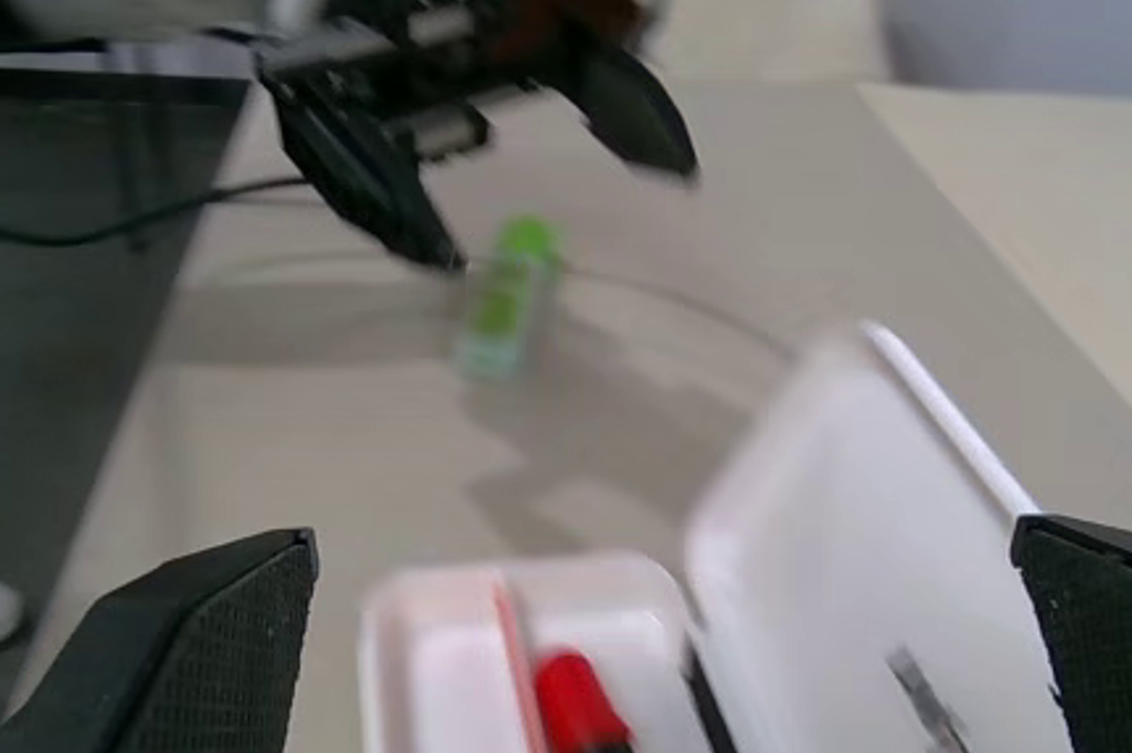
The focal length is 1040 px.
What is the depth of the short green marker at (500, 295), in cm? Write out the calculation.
True size ≈ 2.8 cm
Edges: (477, 286), (538, 312)
Size in the image = sqrt((538 - 477)^2 + (312 - 286)^2) = 66 px
Depth = focal length * true size / size in the image = 1040 * 2.8 / 66 = 44.1 cm
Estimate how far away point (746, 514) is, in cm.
28.1
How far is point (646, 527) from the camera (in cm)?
33.1
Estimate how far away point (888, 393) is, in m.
0.238
